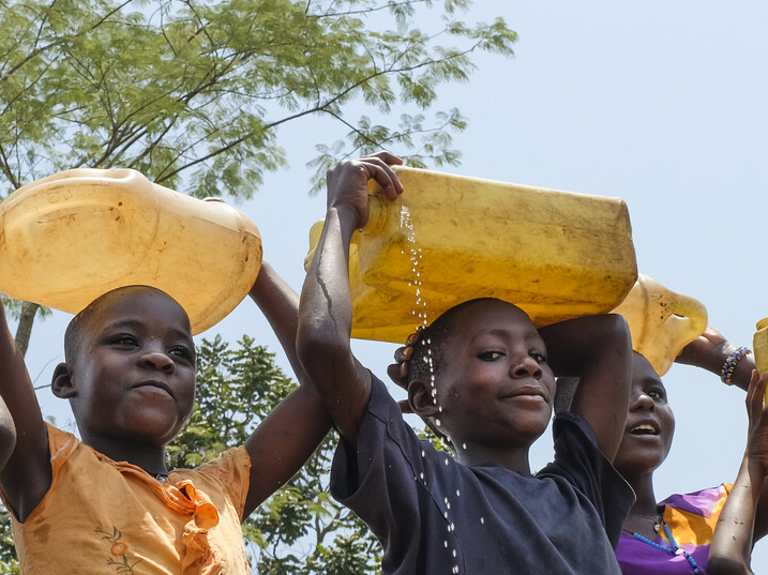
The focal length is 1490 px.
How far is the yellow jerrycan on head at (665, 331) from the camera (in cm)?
444.9
